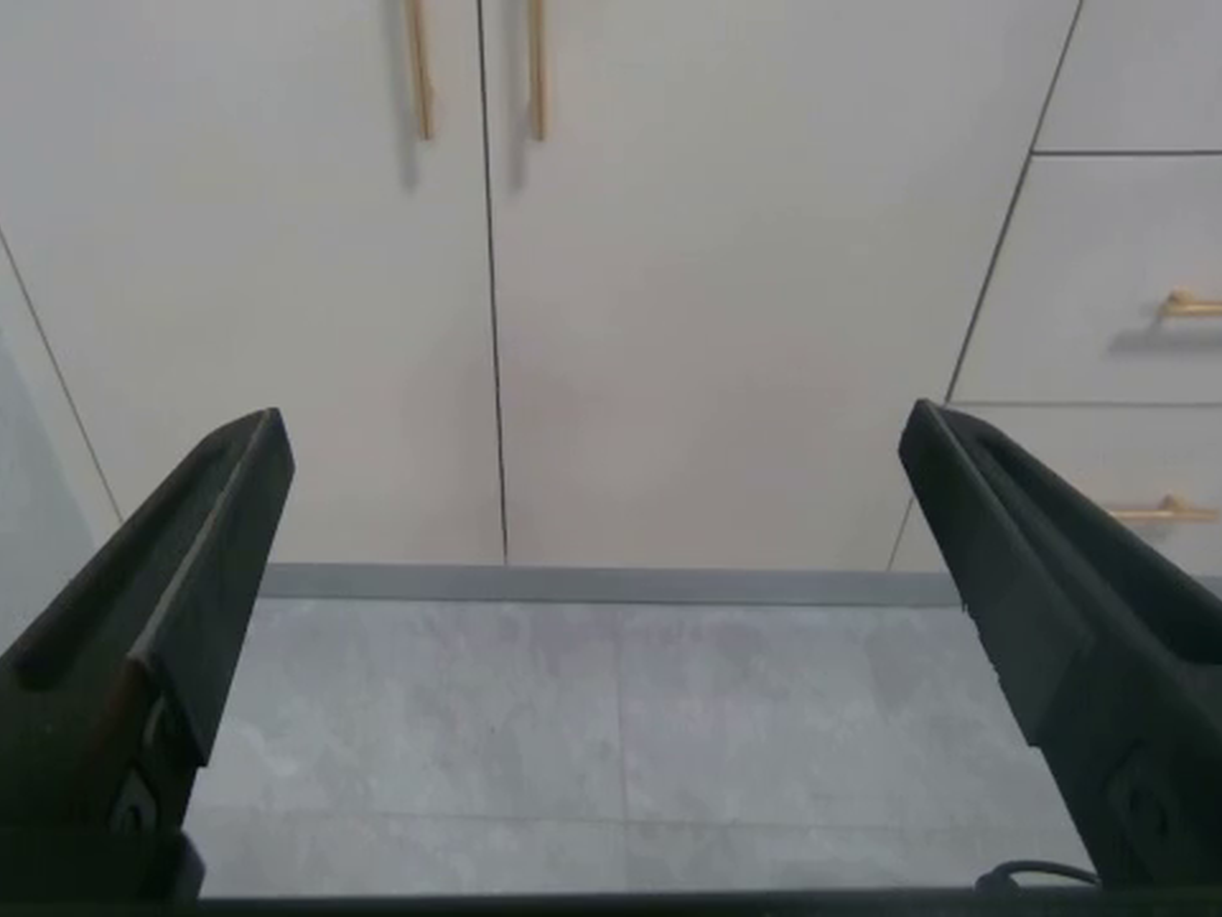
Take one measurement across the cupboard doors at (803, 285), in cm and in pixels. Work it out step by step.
True size ≈ 41.7 cm
Edges: (495, 285), (978, 285)
Size in the image = 978 − 495 = 483 px
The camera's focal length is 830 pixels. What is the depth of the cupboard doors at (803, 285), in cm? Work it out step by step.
Depth = focal length × true size / size in the image = 830 × 41.7 / 483 = 71.7 cm
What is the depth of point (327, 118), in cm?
61.7
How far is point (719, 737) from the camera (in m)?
0.91
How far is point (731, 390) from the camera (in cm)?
77.5
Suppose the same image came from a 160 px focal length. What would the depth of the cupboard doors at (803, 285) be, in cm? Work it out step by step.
Depth = focal length × true size / size in the image = 160 × 41.7 / 483 = 13.8 cm
